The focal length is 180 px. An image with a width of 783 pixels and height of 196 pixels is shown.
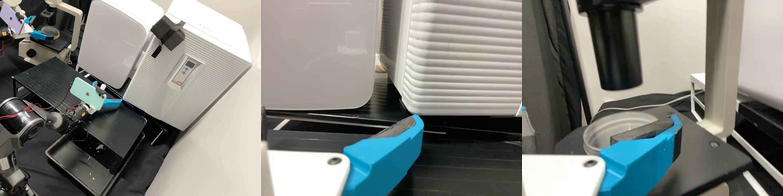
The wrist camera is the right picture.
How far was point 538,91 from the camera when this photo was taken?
0.782 metres

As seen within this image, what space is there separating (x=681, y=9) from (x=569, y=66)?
57.7 centimetres

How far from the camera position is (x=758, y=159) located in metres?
0.346

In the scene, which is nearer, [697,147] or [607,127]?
[697,147]

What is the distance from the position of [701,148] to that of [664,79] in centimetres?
76.7

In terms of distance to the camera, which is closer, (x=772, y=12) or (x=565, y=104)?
(x=772, y=12)

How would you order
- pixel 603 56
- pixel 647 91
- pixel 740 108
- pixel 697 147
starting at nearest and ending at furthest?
pixel 603 56 → pixel 697 147 → pixel 740 108 → pixel 647 91

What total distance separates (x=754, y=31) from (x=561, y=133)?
2.977ft

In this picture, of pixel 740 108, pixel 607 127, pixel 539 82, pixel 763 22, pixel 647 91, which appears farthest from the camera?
pixel 647 91

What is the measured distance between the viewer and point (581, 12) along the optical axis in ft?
0.509

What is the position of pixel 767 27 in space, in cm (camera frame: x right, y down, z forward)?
(18.2, -10.8, 28.7)

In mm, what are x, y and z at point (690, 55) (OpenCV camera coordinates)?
(199, -206, 935)

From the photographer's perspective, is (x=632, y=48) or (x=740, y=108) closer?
(x=632, y=48)

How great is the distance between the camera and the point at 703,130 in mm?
236

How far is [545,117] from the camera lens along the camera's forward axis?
0.822 m

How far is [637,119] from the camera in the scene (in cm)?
25.5

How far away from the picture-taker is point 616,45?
0.160 metres

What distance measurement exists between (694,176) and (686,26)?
83.9 centimetres

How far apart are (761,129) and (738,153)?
16.2cm

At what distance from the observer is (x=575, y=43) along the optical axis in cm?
82.7

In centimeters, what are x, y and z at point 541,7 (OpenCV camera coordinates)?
(-45.1, -36.6, 75.6)

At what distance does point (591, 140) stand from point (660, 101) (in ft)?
2.208

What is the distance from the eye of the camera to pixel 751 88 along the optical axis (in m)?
0.336
